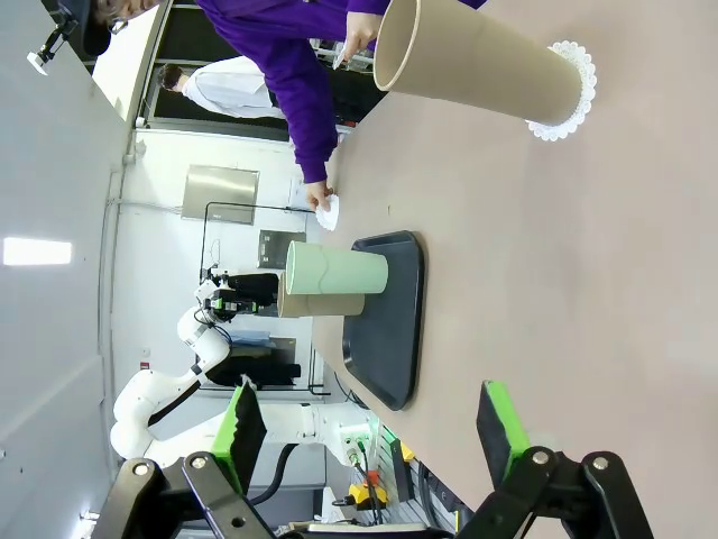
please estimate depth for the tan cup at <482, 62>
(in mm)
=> 242 millimeters from the camera.
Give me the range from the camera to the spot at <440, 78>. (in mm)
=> 250 millimeters or so.
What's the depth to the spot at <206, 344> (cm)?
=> Depth: 113.6 centimeters.
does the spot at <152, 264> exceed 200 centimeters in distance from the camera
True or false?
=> True.
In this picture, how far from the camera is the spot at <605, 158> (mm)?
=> I'd estimate 261 millimeters.
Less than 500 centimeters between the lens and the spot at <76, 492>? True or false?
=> True.
